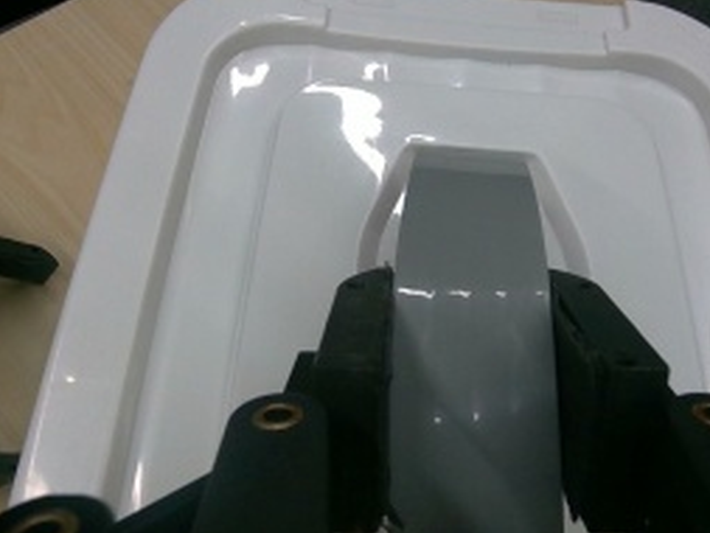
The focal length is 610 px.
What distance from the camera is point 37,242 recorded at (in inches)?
13.15

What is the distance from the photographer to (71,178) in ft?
1.155

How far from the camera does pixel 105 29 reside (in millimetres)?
405

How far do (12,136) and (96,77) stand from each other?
0.059m

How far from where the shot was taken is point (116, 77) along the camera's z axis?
386 mm

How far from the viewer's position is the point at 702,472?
5.8cm

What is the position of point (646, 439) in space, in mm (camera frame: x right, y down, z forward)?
(37, 22, 73)

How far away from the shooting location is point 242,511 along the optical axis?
2.20 inches

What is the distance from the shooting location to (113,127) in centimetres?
36.8

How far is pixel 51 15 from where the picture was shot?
1.348 ft

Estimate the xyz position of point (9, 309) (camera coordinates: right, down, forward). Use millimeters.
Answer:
(-170, 22, 317)

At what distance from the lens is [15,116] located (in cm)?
37.3

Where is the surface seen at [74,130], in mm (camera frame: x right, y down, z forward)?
(-161, -79, 368)
